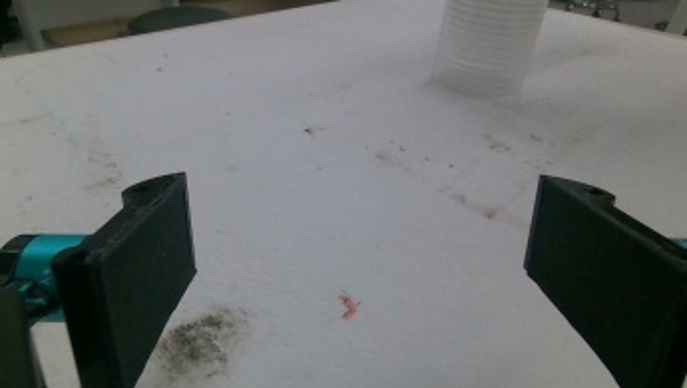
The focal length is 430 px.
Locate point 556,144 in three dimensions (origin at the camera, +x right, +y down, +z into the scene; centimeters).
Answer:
(14.4, -3.4, 30.0)

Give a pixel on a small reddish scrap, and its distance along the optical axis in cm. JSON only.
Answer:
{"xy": [349, 305], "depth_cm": 16.3}

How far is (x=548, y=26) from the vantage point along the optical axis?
1.831ft

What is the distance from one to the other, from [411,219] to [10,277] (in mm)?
168

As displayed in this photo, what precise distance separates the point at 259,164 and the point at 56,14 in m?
1.471

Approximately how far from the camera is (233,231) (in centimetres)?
19.4

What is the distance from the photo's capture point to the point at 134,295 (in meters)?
0.073

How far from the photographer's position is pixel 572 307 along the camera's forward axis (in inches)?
3.59

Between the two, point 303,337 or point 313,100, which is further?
point 313,100

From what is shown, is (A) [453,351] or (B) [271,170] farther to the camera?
(B) [271,170]

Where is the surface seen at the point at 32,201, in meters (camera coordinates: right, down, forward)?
(-0.153, 0.004, 0.202)

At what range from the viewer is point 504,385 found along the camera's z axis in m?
0.140

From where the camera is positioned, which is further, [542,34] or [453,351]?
[542,34]

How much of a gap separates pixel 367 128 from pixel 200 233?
0.484 feet

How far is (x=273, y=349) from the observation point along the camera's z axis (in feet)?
0.471

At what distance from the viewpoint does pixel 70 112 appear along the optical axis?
283 millimetres

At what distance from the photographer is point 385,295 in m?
0.168

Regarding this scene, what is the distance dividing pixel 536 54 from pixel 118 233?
47.3 centimetres
